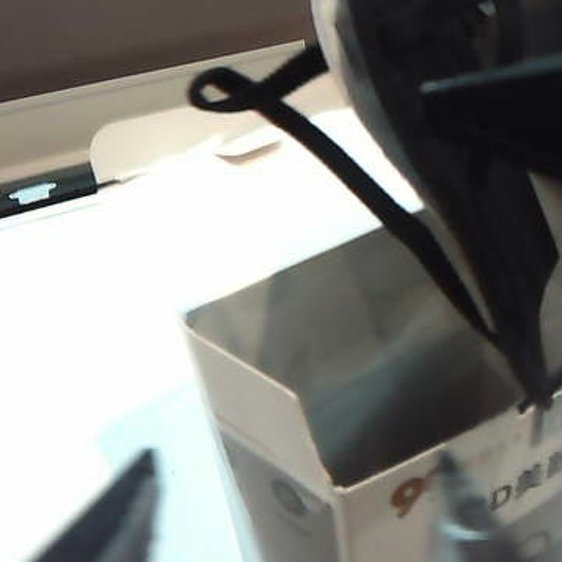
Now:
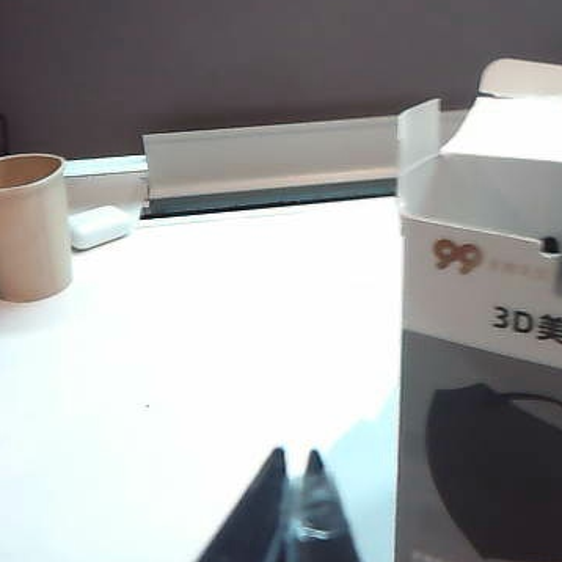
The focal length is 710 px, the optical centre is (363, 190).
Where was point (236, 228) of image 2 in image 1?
[21, 238]
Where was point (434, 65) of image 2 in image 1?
out of view
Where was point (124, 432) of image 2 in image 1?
out of view
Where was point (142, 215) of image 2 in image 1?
out of view
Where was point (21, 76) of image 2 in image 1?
out of view
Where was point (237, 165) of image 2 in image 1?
[9, 148]
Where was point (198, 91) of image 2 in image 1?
out of view
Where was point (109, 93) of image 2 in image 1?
out of view
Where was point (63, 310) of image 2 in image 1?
out of view
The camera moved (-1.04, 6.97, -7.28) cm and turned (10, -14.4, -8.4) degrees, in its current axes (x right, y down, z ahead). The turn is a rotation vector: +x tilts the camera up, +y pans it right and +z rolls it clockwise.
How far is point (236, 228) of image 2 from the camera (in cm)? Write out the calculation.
In image 1: (21, 238)
Lens distortion: small
Without the rotation = (21, 238) rotated by (-10, 14.4, 8.4) degrees = (204, 321)
Shift in y = 321 - 228 = 93 px
Pixels from centre = 321 - 190 = 131 px
Depth = (focal length * move down - pixels from centre * move ahead) / shift = (710 * 6.97 - 131 * (-7.28)) / 93 = (4948.7 - (-953.68)) / 93 = 5902.38 / 93 = 63.5 cm
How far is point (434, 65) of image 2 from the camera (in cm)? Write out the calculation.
In image 1: out of view, so can't triangulate
Estimated depth ≈ 77.5 cm
